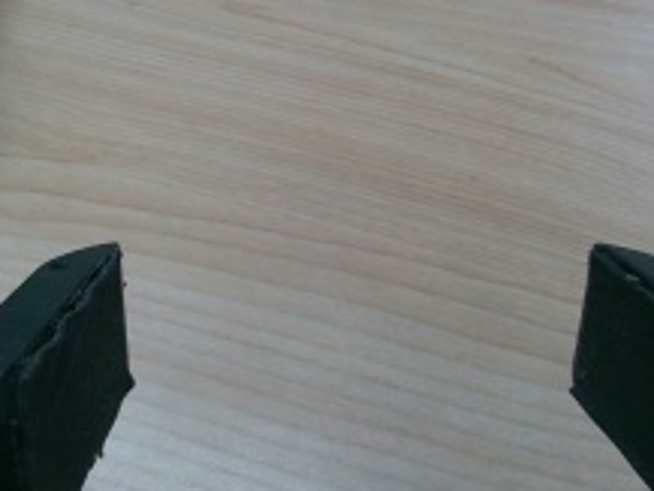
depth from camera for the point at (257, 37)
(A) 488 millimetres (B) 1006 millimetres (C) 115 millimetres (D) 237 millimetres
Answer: D
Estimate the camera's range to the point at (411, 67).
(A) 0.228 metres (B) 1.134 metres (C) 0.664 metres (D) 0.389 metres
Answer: A
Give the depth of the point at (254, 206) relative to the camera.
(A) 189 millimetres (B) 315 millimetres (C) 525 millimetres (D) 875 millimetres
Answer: A
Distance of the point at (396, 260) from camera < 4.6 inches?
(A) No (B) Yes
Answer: A
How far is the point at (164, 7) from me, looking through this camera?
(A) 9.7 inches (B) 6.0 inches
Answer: A
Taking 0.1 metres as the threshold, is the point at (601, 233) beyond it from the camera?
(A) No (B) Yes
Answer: B
